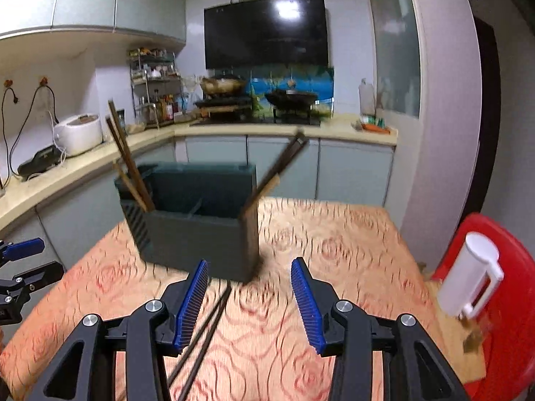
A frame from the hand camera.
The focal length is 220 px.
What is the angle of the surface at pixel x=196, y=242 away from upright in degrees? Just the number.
2
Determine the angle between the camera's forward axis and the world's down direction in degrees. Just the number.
63
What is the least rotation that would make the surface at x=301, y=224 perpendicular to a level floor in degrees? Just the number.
90
